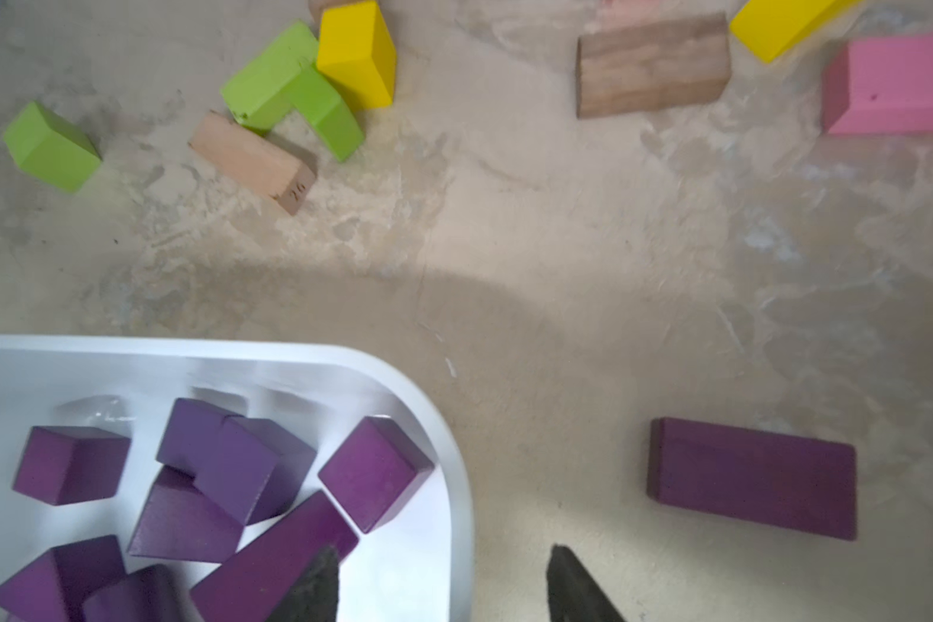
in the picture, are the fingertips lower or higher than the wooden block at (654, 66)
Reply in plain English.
The fingertips are lower in the picture.
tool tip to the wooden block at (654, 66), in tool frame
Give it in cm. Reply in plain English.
My fingers reach the wooden block at (654, 66) once I move 8.8 cm to the right, 11.3 cm up and 14.2 cm forward.
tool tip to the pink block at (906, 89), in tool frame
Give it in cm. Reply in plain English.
My fingers reach the pink block at (906, 89) once I move 16.9 cm to the right, 10.3 cm up and 11.0 cm forward.
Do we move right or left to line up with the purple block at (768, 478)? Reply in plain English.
Aligning the TCP with the purple block at (768, 478) requires a shift to the right.
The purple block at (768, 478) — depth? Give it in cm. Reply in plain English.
The purple block at (768, 478) appears at a camera distance of 13.6 cm.
